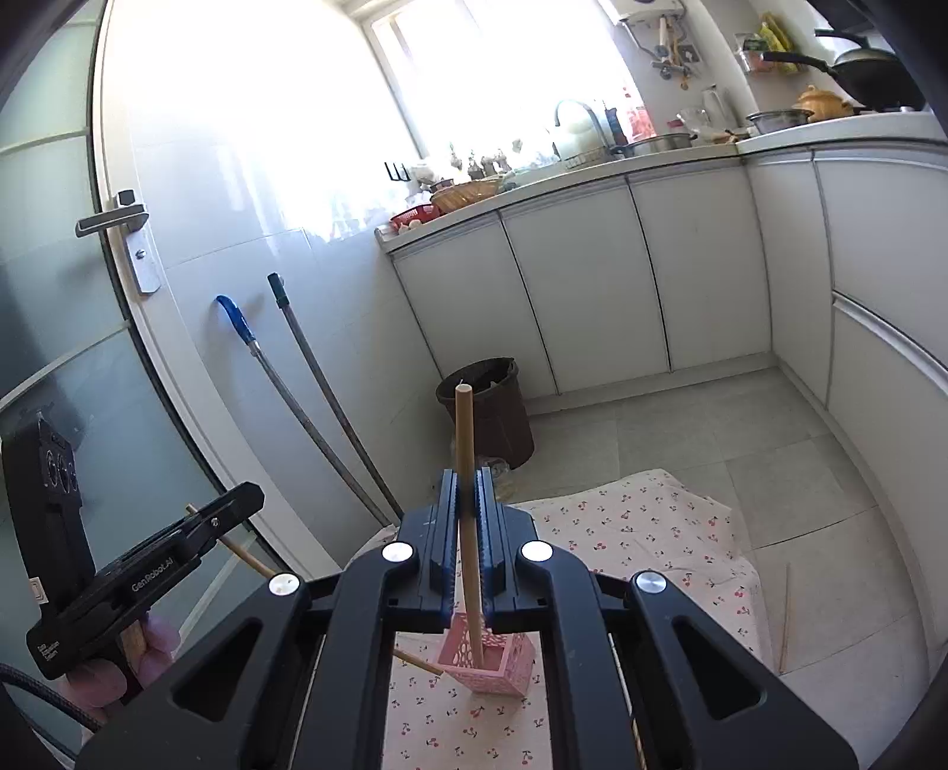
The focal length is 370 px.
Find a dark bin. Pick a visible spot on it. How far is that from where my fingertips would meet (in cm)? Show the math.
Where the fingertips would meet: pixel (470, 492), depth ≈ 12.9 cm
Dark bin: pixel (502, 426), depth ≈ 104.8 cm
Forward = object depth - fingertip depth = 104.8 - 12.9 = 91.9 cm
Right of the fingertips ≈ 9.8 cm
Down from the fingertips ≈ 6.2 cm
Total distance = √(forward² + right² + down²) = √(91.9² + 9.8² + 6.2²) = 92.6 cm
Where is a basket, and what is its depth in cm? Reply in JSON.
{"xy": [508, 656], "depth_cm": 27.7}
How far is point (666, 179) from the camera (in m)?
0.801
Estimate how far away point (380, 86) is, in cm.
130.2
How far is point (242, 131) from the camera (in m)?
0.611
